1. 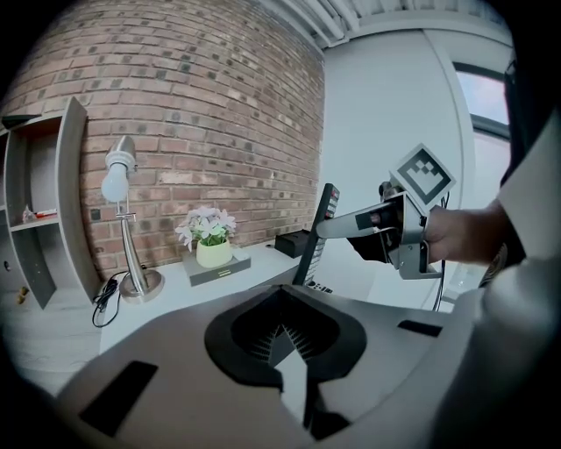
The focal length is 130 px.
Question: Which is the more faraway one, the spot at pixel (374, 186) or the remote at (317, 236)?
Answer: The spot at pixel (374, 186)

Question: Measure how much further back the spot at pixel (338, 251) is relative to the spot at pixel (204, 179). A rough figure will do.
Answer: 0.31 meters

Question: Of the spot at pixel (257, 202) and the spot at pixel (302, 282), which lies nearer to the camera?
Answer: The spot at pixel (302, 282)

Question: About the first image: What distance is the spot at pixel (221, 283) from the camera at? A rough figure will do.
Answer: 0.41 meters

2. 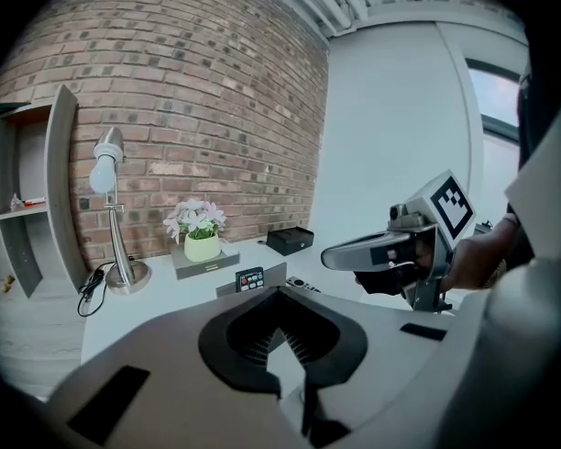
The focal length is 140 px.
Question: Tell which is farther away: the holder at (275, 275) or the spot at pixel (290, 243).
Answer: The spot at pixel (290, 243)

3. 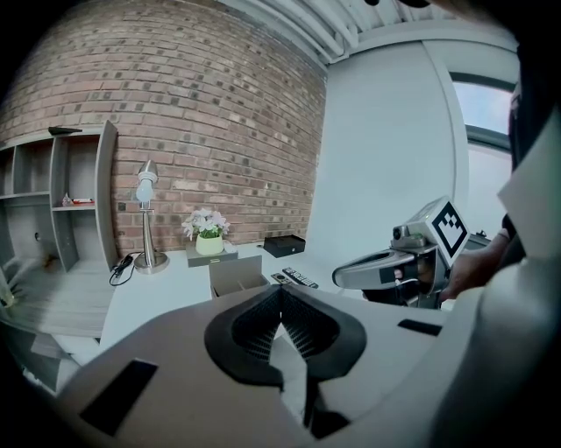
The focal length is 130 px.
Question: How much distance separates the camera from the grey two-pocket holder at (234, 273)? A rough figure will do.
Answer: 0.34 meters

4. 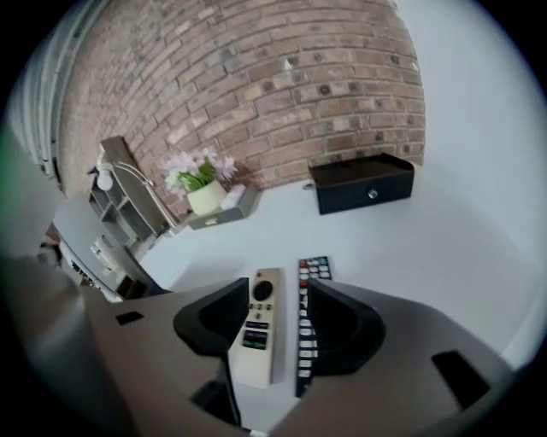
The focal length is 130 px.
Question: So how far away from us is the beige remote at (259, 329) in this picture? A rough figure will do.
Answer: 0.13 meters

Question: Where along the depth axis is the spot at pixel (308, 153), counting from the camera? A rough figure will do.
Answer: 0.43 meters

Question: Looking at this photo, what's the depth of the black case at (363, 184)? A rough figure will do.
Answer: 0.24 meters

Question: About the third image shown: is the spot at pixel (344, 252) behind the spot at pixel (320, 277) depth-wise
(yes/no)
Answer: Yes

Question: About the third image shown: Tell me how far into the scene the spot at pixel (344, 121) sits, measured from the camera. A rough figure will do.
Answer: 0.93 meters

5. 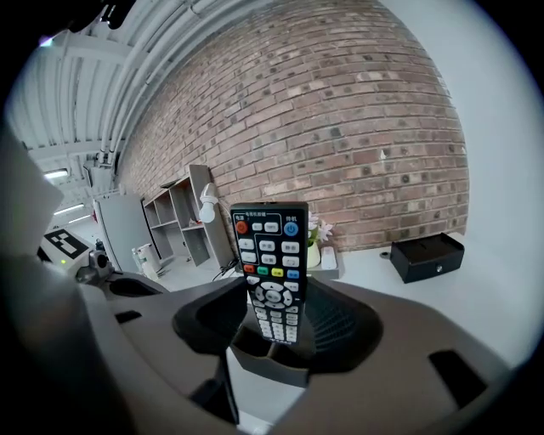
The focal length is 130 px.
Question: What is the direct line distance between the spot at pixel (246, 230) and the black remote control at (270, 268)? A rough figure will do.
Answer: 0.03 meters

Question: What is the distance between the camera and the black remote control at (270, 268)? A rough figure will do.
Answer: 0.09 meters

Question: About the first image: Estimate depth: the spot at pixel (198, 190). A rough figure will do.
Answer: 0.48 meters

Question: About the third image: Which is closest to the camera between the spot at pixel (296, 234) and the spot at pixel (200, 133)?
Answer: The spot at pixel (200, 133)

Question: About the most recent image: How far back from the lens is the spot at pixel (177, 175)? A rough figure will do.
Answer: 0.82 meters

